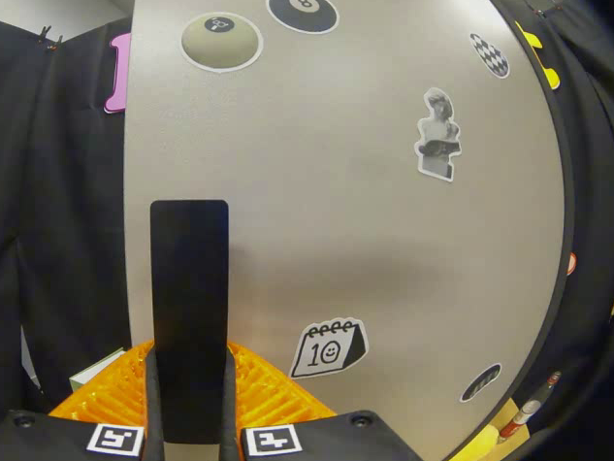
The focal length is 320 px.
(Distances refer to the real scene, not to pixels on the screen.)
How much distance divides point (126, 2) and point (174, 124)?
3.180 metres

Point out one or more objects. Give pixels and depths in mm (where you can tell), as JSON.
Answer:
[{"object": "door", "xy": [129, 243]}, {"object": "black upright handle", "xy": [190, 310], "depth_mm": 128}]

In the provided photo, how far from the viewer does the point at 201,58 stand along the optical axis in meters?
0.163

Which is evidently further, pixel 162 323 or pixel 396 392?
pixel 396 392

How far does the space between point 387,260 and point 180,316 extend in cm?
13.0

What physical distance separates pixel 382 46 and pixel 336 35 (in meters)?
0.038

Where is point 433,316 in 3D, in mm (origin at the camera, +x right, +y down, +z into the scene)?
(97, 70, 213)

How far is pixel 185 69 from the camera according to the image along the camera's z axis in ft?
0.524

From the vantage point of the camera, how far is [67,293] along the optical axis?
47.3cm

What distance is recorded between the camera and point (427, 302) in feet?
0.690

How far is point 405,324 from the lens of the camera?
20.7cm

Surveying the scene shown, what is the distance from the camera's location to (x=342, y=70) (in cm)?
18.6

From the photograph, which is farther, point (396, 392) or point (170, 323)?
point (396, 392)

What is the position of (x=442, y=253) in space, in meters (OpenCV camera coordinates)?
(0.098, 0.019, 0.211)

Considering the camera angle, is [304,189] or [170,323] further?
[304,189]

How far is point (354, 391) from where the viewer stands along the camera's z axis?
0.663 feet

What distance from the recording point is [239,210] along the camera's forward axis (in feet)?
0.556
